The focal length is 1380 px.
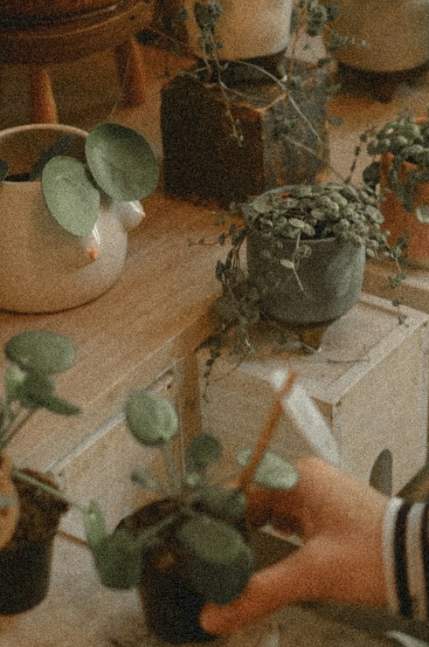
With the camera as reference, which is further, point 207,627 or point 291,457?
point 291,457

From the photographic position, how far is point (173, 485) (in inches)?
39.0

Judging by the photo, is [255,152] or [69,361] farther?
[255,152]

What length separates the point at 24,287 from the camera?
1.34 metres

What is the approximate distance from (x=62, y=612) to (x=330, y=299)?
39cm

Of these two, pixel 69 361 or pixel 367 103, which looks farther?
pixel 367 103

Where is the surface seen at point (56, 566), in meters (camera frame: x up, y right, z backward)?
(-0.20, -0.13, -1.13)

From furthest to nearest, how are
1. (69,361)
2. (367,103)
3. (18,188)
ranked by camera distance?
(367,103), (18,188), (69,361)

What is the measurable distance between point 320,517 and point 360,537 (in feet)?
0.12

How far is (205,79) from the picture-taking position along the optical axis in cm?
146

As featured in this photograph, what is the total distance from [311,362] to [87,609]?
35 centimetres

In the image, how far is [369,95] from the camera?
5.79 feet

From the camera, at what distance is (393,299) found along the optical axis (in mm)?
1384

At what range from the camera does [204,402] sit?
1.35 m

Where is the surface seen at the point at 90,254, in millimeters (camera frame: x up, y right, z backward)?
(65, -117, -1315)

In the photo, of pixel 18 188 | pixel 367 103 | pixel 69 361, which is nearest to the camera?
pixel 69 361

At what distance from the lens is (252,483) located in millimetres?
1032

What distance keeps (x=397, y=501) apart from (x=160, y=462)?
0.32 m

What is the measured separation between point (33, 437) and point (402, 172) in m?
0.46

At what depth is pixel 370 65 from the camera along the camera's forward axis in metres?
1.72

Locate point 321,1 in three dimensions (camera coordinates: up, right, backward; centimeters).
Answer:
(36, 12, -153)

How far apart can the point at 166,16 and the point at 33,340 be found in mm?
696

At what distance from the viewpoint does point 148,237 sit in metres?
1.49
